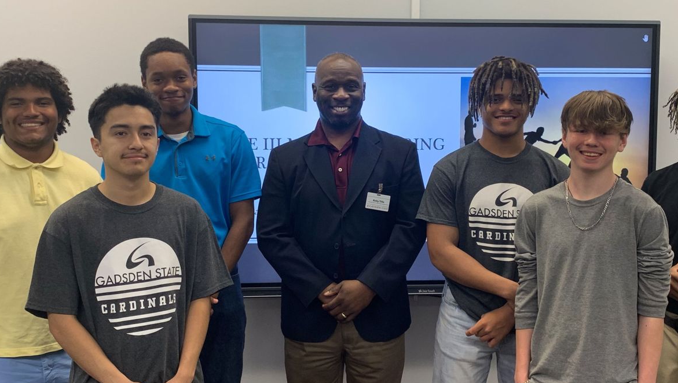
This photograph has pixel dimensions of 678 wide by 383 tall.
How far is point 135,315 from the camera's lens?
1.56 metres

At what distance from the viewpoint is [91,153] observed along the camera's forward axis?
9.41 ft

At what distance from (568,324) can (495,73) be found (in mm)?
895

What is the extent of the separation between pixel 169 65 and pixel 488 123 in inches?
45.1

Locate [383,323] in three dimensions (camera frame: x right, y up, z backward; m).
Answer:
(0.16, -0.48, -2.10)

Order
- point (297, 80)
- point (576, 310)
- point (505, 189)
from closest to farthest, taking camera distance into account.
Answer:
point (576, 310)
point (505, 189)
point (297, 80)

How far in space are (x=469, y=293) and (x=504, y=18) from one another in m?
1.51

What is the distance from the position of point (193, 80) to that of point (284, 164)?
1.51 feet

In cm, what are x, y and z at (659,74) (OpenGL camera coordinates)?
(158, 57, -280)

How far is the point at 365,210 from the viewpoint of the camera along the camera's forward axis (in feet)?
6.86

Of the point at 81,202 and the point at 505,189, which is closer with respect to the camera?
the point at 81,202

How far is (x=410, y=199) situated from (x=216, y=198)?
71 centimetres

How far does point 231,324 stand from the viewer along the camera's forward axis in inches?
82.0

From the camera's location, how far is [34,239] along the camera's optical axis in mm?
1734

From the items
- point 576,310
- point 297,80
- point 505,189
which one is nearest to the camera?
point 576,310

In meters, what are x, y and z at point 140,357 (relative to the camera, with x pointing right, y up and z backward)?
(-0.53, -0.45, -1.56)

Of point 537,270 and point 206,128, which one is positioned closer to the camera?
point 537,270

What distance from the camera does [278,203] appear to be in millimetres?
2136

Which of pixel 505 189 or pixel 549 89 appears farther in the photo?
pixel 549 89

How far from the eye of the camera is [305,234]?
6.96 feet

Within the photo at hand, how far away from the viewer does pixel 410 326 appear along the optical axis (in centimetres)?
283

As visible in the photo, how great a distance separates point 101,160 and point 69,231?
1.44 m

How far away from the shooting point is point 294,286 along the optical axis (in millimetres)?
2067
